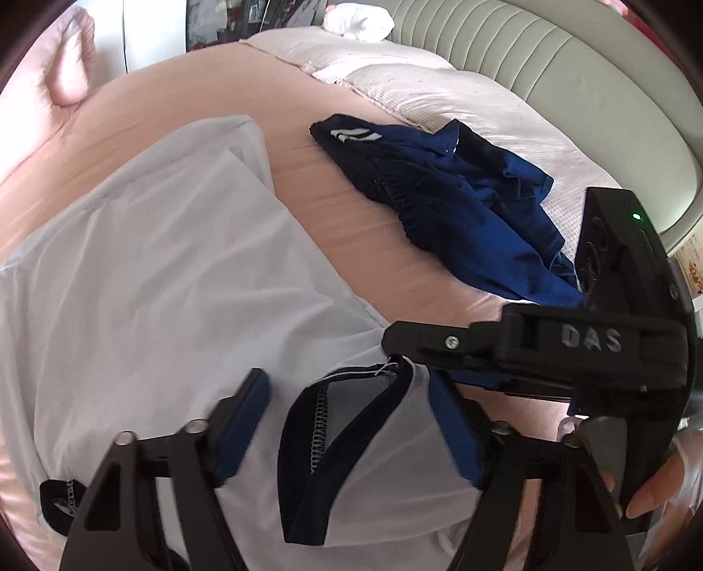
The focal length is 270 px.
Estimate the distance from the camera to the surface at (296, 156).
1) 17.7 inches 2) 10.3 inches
2
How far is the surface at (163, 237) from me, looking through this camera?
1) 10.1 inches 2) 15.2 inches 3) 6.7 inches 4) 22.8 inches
3
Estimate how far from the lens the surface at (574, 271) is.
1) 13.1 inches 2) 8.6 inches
2
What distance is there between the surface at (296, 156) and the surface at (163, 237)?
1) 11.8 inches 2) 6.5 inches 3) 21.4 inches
2
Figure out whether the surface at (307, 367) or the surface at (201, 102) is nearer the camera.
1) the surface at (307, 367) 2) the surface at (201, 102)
1
